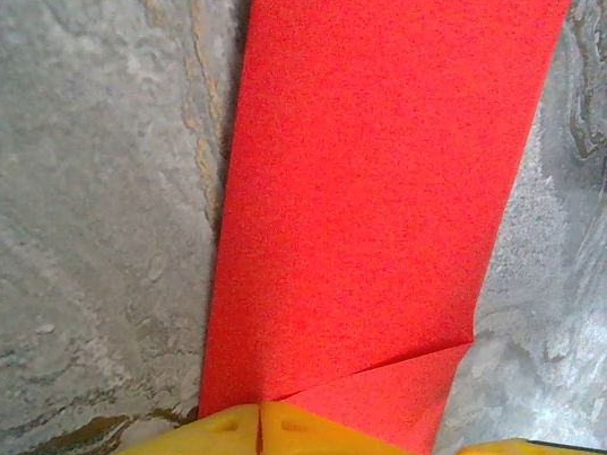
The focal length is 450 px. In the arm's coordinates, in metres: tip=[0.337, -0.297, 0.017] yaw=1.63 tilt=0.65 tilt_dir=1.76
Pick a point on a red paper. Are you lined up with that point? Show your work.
Red paper: pixel (387, 104)
Going straight down, the gripper lands at: (254, 424)
Error right in the picture ≈ 0.031 m
Error up in the picture ≈ 0.063 m
Picture right, in the arm's axes = (cos(yaw), sin(yaw)) = (cos(1.63), sin(1.63)) = (-0.059, 0.998)
Picture up, in the arm's axes = (-sin(yaw), cos(yaw)) = (-0.998, -0.059)
Move = error right · picture right + error up · picture up = 0.031 · (-0.059, 0.998) + 0.063 · (-0.998, -0.059) = (-0.065, 0.027) m
Goal = tip + move = (0.337, -0.297) + (-0.065, 0.027) = (0.272, -0.270) m
Length of the move = √((-0.065)² + 0.027²) = 0.070 m
Lined up (within 0.02 m)? 0.070 ≥ 0.02, so no
